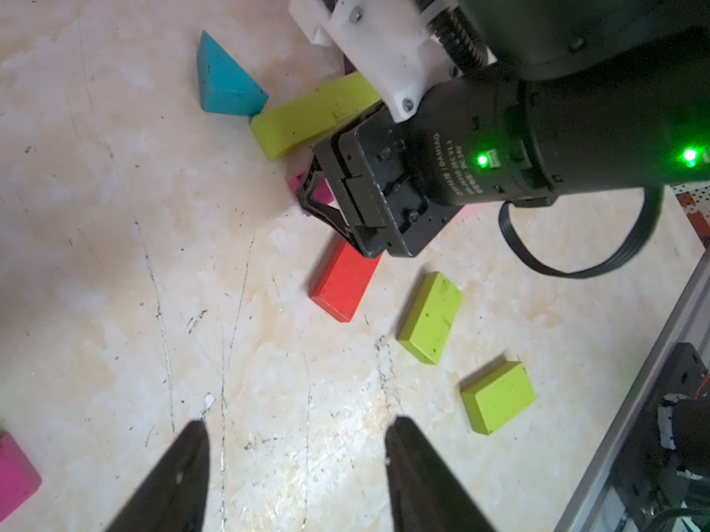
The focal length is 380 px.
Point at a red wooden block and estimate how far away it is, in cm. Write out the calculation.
Pixel: (339, 290)
Endpoints: (323, 271), (365, 291)
Size in pixels = √((365 - 323)² + (291 - 271)²) = 47 px
Real size ≈ 3.4 cm
Depth = focal length × real size / size in pixels = 380 × 3.4 / 47 = 27.5 cm
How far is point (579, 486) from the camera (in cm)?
32.2
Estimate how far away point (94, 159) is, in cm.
23.3
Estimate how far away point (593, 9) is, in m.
0.085
